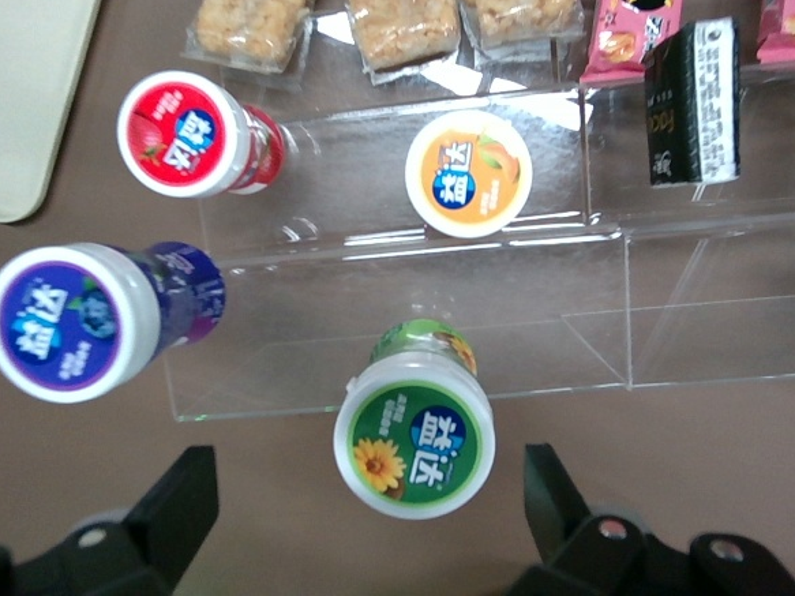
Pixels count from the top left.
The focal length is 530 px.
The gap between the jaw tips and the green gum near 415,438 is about 2 centimetres.
